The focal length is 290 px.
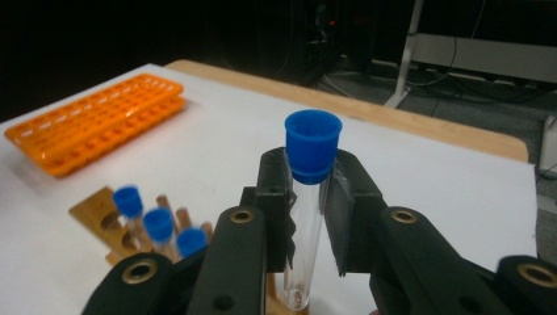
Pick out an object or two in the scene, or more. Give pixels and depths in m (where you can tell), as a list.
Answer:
- clear test tube (306, 210)
- racked tubes (158, 227): 0.165 m

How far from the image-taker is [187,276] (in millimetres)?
64

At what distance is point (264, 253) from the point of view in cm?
6.0

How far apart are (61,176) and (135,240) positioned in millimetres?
287

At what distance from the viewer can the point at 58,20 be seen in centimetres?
105.1

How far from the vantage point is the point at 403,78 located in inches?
65.16

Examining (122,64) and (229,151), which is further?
(122,64)

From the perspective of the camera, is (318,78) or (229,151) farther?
(318,78)

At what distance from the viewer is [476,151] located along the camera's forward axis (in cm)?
39.0

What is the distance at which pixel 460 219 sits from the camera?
305mm

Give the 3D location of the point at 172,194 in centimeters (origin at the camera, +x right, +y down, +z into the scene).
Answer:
(-13.3, 4.8, 36.1)

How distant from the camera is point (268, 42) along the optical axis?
1642mm

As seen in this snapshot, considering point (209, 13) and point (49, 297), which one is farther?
point (209, 13)

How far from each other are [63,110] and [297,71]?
4.787ft

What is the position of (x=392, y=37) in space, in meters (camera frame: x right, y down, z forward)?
(0.804, -0.843, 1.999)

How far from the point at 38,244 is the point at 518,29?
2.098 meters

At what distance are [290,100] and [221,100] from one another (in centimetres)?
13.8

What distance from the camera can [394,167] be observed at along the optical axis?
37.6 cm
